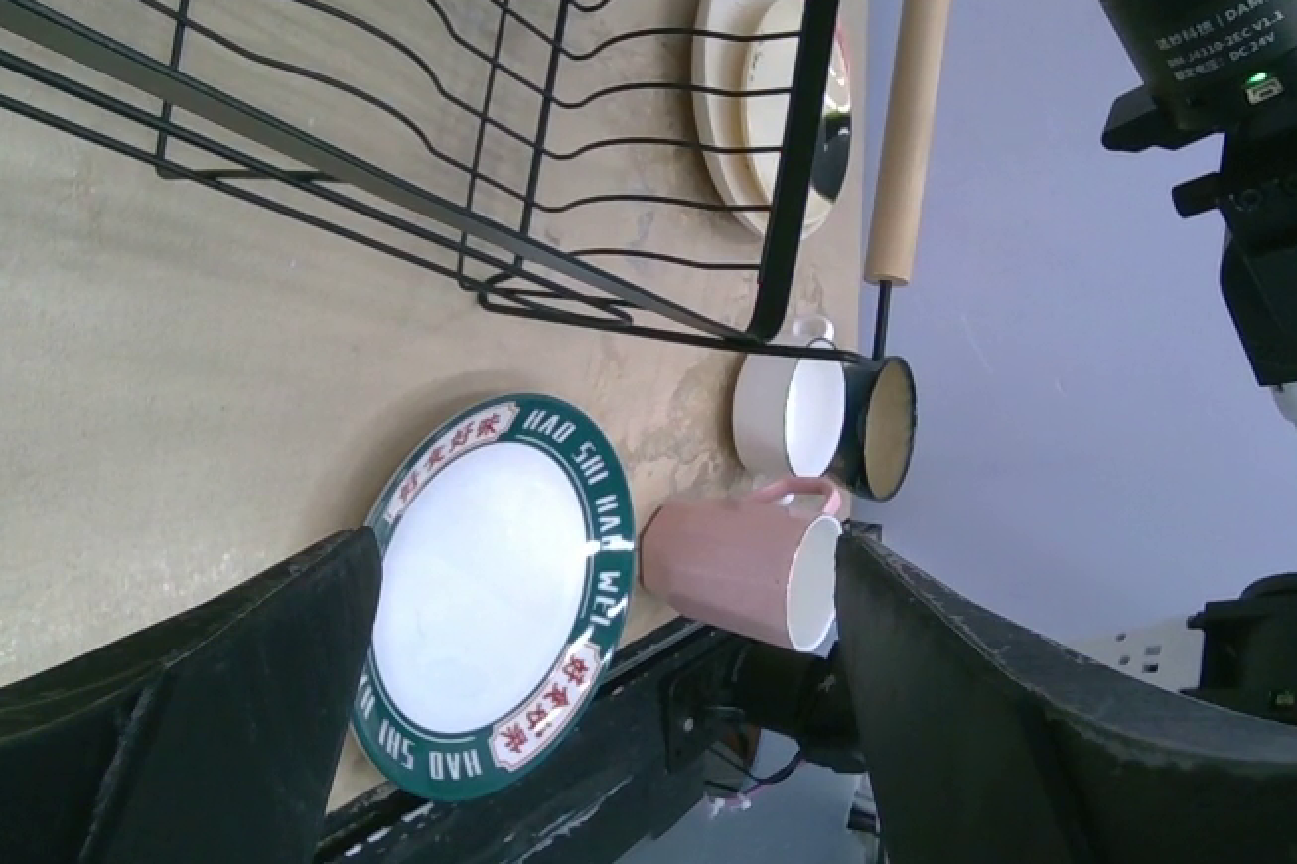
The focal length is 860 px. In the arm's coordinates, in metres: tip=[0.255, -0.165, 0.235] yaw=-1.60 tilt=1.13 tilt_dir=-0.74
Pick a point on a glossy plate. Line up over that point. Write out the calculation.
Glossy plate: pixel (503, 517)
Going straight down, the gripper lands at: (66, 443)
Gap right in the image ≈ 0.196 m
Gap up in the image ≈ -0.057 m
Image right, in the arm's axes = (cos(yaw), sin(yaw)) = (cos(-1.60), sin(-1.60)) = (-0.029, -1.000)
Image up, in the arm's axes = (-sin(yaw), cos(yaw)) = (1.000, -0.029)
Move = gap right * image right + gap up * image up = 0.196 * (-0.029, -1.000) + (-0.057) * (1.000, -0.029) = (-0.063, -0.194) m
New position = tip + move = (0.255, -0.165) + (-0.063, -0.194) = (0.192, -0.359) m
Distance to move = sqrt((-0.063)^2 + (-0.194)^2) = 0.204 m
Lined up before moving (within 0.02 m)? 0.204 >= 0.02, so no
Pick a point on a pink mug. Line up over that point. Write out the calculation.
Pink mug: pixel (737, 553)
Going straight down, the gripper lands at: (66, 443)
Gap right in the image ≈ 0.321 m
Gap up in the image ≈ -0.092 m
Image right, in the arm's axes = (cos(yaw), sin(yaw)) = (cos(-1.60), sin(-1.60)) = (-0.029, -1.000)
Image up, in the arm's axes = (-sin(yaw), cos(yaw)) = (1.000, -0.029)
Move = gap right * image right + gap up * image up = 0.321 * (-0.029, -1.000) + (-0.092) * (1.000, -0.029) = (-0.101, -0.318) m
New position = tip + move = (0.255, -0.165) + (-0.101, -0.318) = (0.154, -0.483) m
Distance to move = sqrt((-0.101)^2 + (-0.318)^2) = 0.334 m
Lined up before moving (within 0.02 m)? 0.334 >= 0.02, so no
